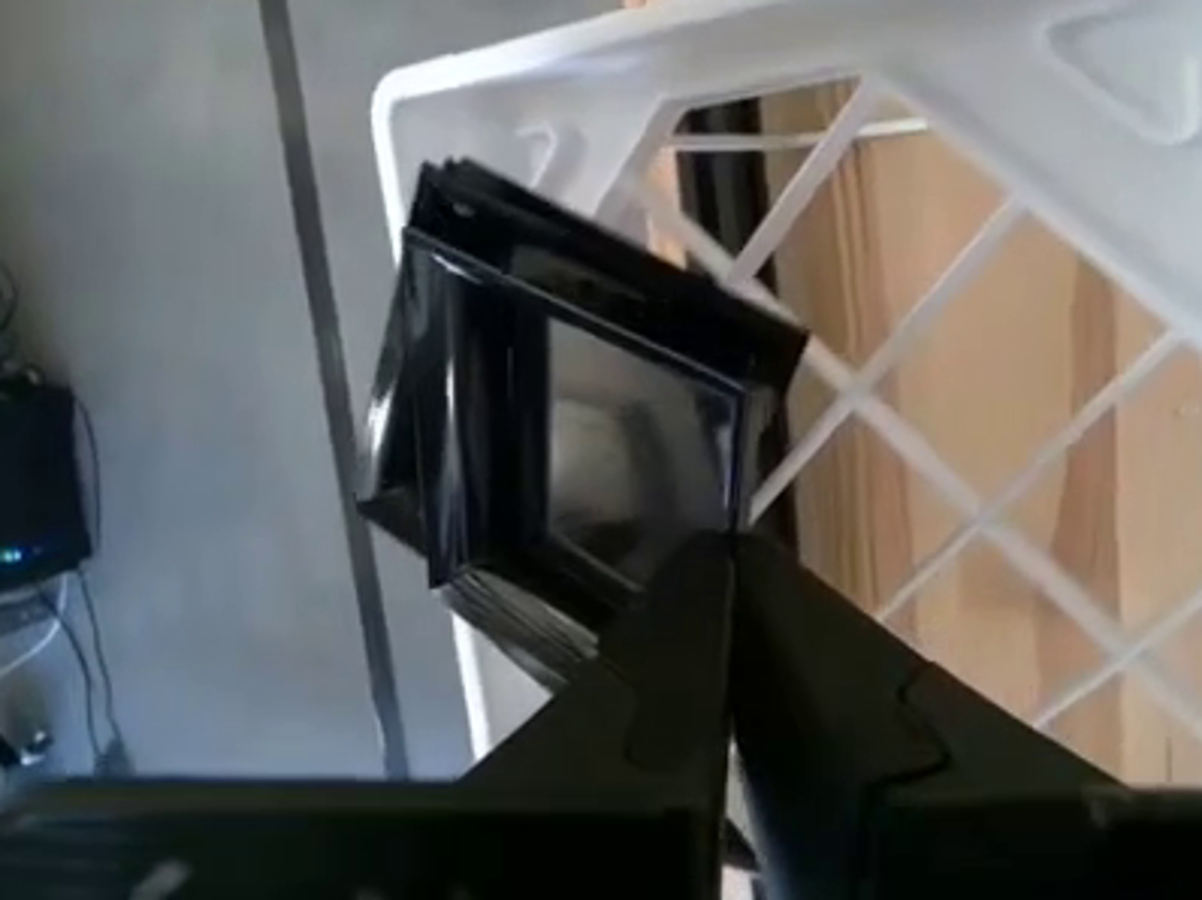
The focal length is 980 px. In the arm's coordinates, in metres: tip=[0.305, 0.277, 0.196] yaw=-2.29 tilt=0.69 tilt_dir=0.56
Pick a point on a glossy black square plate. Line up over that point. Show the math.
Glossy black square plate: at (560, 439)
Spot straight below the gripper: (1135, 402)
Offset right in the image ≈ -0.028 m
Offset up in the image ≈ 0.014 m, after correcting for the viewing angle (in raw pixels, the point is below the landing spot)
Image right, in the arm's axes = (cos(yaw), sin(yaw)) = (cos(-2.29), sin(-2.29)) = (-0.659, -0.752)
Image up, in the arm's axes = (-sin(yaw), cos(yaw)) = (0.752, -0.659)
Move = offset right * image right + offset up * image up = -0.028 * (-0.659, -0.752) + 0.014 * (0.752, -0.659) = (0.029, 0.012) m
New position = tip + move = (0.305, 0.277) + (0.029, 0.012) = (0.334, 0.289) m
Length of the move = sqrt(0.029^2 + 0.012^2) = 0.031 m
Lined up before moving (within 0.02 m)? 0.031 >= 0.02, so no
